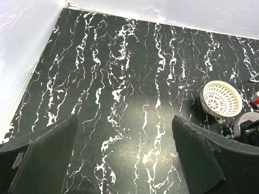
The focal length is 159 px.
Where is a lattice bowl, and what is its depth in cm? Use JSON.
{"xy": [221, 98], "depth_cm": 46.9}
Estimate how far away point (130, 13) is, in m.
0.617
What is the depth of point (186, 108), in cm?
46.8
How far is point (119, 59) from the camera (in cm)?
52.2
